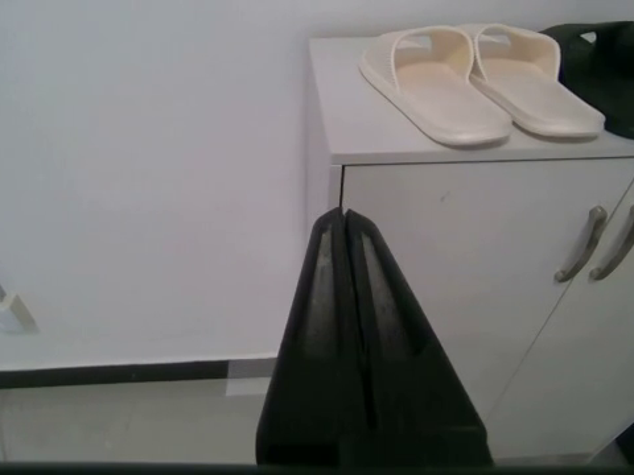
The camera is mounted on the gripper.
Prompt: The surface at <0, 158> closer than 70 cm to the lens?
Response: yes

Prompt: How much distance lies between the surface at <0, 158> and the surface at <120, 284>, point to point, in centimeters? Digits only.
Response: 24

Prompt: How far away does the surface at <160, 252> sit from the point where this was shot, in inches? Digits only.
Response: 25

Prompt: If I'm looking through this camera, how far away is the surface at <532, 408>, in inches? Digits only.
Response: 22

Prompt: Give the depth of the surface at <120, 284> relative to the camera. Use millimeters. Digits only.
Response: 657

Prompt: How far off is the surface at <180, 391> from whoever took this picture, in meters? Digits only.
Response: 0.82

